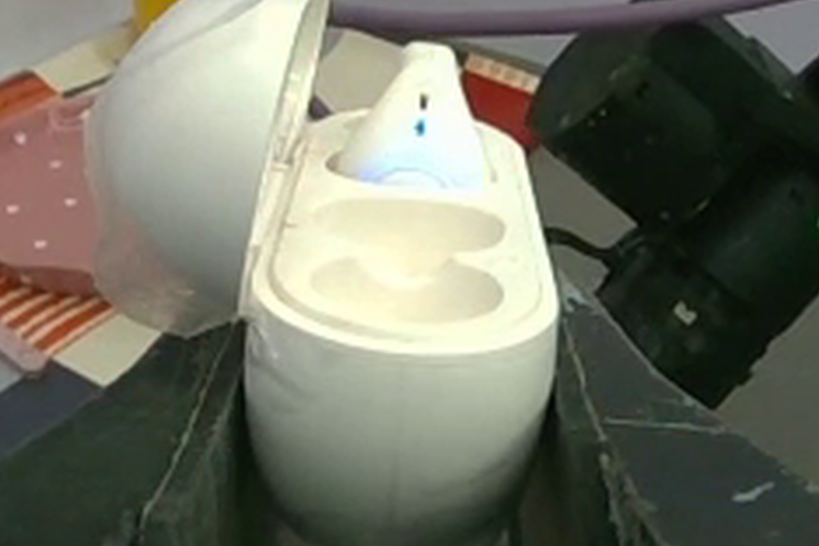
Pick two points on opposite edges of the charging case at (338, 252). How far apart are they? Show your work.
Real size ≈ 5.3 cm
Endpoints: (154, 23), (522, 481)
Size in pixels = √((522 - 154)² + (481 - 23)²) = 588 px
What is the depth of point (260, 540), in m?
0.115
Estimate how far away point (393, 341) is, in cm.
9.8
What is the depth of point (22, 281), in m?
0.710
